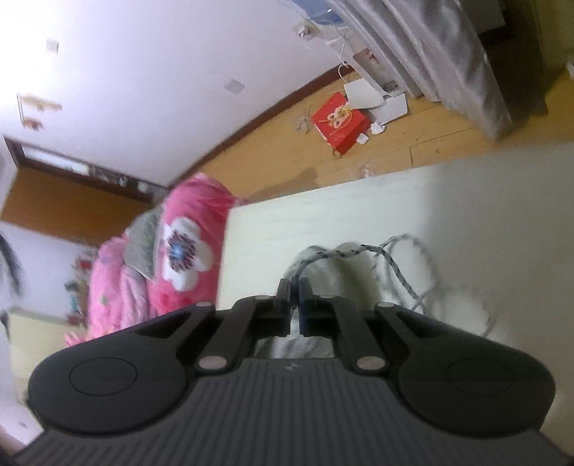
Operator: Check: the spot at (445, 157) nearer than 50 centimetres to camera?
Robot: no
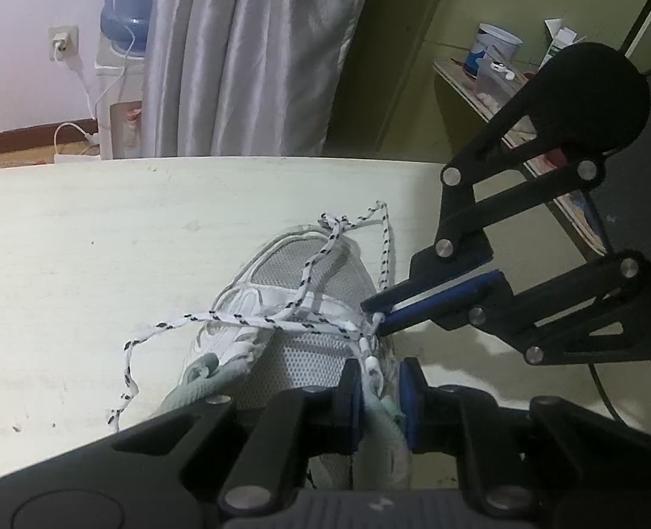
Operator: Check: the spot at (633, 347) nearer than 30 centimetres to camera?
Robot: yes
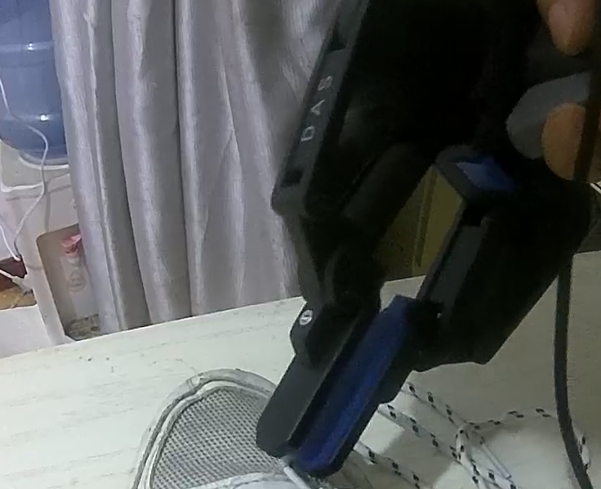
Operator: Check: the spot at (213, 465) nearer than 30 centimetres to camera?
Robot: yes
